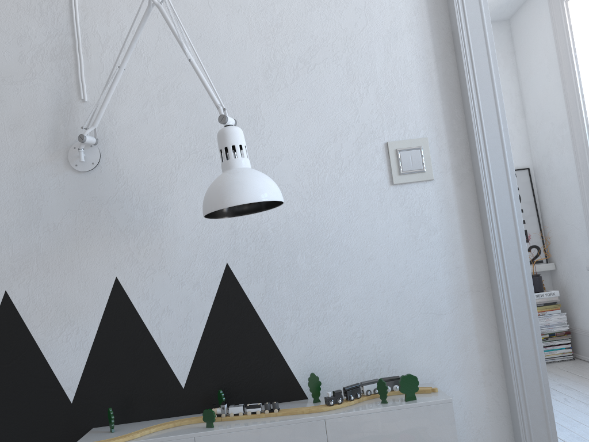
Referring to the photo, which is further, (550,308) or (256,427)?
(550,308)

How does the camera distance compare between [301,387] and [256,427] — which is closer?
[256,427]

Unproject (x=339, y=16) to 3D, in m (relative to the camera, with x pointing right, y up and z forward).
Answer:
(0.14, 0.63, 1.55)

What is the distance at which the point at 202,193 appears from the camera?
1494mm

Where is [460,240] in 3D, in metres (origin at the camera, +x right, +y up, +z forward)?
(0.49, -0.05, 1.50)

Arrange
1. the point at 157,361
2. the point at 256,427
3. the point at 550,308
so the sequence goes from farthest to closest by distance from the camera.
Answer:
the point at 550,308
the point at 157,361
the point at 256,427

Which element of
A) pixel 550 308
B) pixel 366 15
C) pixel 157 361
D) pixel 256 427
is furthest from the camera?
pixel 550 308

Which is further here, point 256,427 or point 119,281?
point 119,281

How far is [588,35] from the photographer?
144 inches

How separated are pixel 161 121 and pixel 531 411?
134 cm

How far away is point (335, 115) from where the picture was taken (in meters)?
1.52

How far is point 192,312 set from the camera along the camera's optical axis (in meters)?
1.47

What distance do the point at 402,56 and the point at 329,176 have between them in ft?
1.41

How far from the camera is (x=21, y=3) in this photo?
1.53 metres

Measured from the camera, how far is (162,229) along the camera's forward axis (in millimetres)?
1482

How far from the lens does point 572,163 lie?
151 inches

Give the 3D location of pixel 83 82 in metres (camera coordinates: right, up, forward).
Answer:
(-0.62, 0.42, 1.51)

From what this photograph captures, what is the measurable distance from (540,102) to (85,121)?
12.6 feet

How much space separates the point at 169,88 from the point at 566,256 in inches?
144

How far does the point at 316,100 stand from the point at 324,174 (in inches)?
8.9

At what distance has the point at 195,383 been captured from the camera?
1.45m

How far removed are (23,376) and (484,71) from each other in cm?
159

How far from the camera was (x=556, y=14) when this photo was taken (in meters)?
3.79
